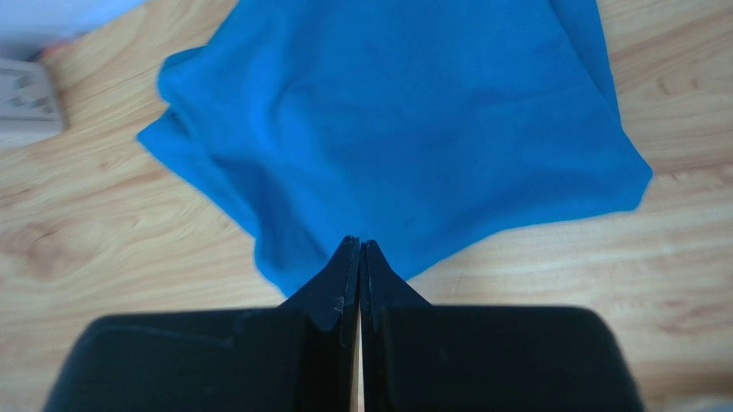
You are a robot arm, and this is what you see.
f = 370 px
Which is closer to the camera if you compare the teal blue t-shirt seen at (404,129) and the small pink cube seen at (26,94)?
The teal blue t-shirt.
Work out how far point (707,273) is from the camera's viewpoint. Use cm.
Approx. 19.1 centimeters.
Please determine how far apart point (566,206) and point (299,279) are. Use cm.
Approx. 17.0 centimeters.
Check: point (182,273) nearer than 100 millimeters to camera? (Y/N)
N.
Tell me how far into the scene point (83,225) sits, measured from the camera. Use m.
Approx. 0.327 meters.
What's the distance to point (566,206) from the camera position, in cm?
Approx. 19.8 centimeters.
